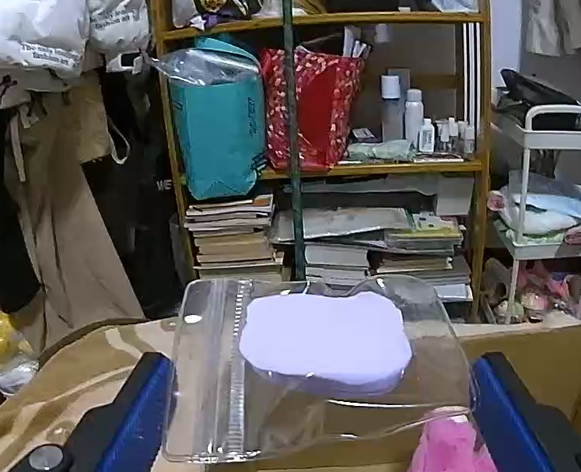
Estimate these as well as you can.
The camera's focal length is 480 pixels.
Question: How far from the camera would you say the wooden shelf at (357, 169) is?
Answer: 100 cm.

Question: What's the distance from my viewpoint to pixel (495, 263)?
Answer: 112 cm.

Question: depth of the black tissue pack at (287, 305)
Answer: Black tissue pack not visible.

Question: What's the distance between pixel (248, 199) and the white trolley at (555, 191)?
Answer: 68 cm.

